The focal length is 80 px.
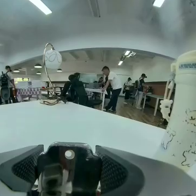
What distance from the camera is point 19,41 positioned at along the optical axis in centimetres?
242.4

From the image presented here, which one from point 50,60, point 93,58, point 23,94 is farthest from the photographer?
point 93,58

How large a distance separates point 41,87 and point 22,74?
13.560 feet

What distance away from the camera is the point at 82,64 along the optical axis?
5.40 metres

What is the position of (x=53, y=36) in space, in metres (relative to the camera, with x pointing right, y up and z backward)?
(-1.521, 2.475, -2.474)

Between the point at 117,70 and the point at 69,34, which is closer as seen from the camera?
the point at 69,34

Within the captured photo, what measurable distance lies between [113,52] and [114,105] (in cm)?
392.9

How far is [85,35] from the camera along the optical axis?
249.4 centimetres

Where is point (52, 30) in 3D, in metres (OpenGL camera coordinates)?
(-1.525, 2.750, -2.412)

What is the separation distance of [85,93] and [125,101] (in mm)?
4020

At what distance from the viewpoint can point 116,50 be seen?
2686 millimetres

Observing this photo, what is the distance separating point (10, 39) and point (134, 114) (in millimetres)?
6850

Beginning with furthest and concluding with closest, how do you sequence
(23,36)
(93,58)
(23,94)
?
(93,58), (23,36), (23,94)

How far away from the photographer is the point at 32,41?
8.130 ft

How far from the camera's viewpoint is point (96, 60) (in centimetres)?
546.7

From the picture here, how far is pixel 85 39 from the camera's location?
2521 millimetres

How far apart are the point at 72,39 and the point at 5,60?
13.544 ft

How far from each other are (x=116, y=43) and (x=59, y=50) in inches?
77.47

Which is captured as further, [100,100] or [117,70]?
[117,70]

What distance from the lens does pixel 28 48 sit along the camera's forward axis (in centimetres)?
254.5

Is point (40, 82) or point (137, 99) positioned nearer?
point (40, 82)

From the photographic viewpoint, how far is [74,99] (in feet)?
7.64

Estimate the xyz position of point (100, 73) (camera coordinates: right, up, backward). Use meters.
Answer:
(0.223, 1.618, -5.662)
